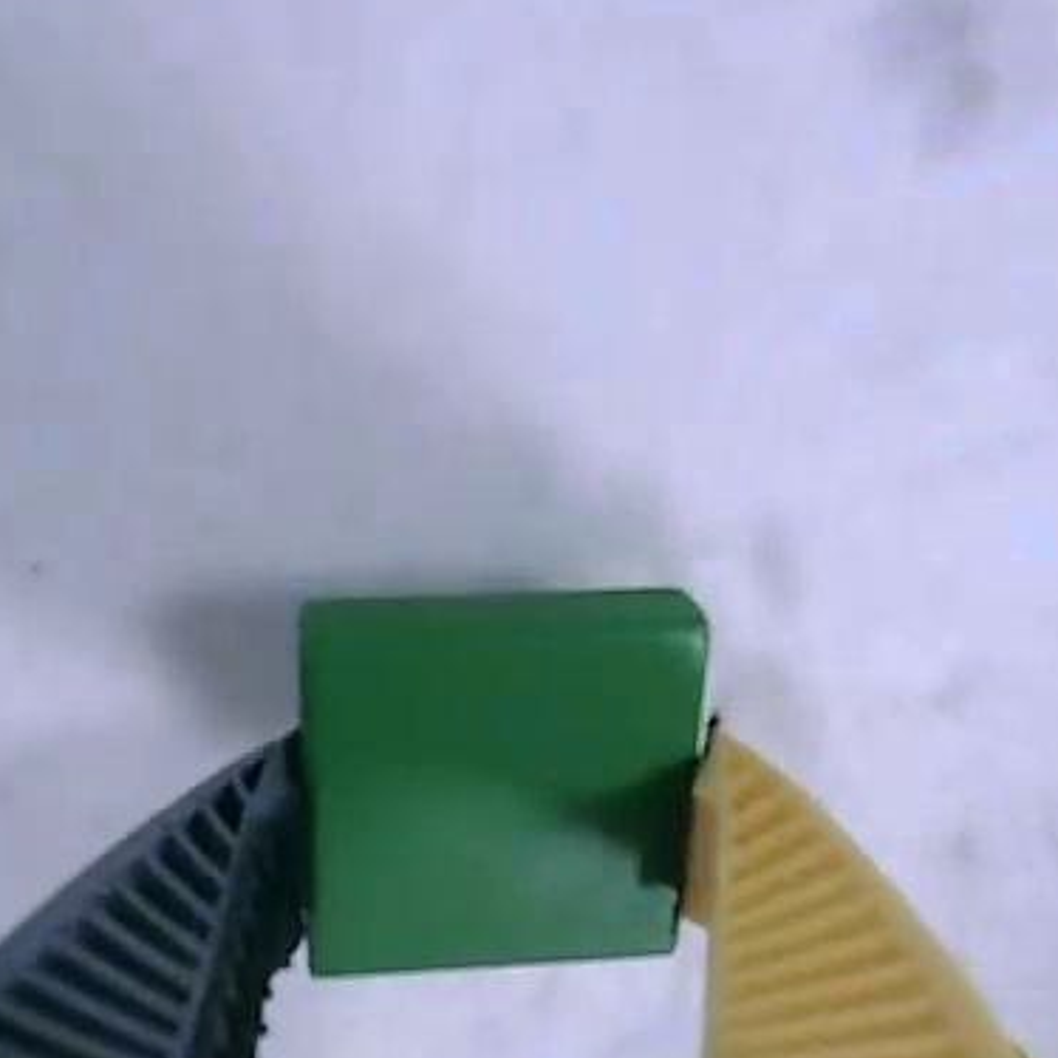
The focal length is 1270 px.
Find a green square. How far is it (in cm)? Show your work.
Location: (499, 745)
Edge pixels: (310, 787), (692, 774)
Apparent size = sqrt((692 - 310)^2 + (787 - 774)^2) = 382 px
Physical size ≈ 3.5 cm
Depth = focal length * physical size / apparent size = 1270 * 3.5 / 382 = 11.6 cm
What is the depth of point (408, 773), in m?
0.12
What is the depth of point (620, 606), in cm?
11.5
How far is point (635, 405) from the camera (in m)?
0.13
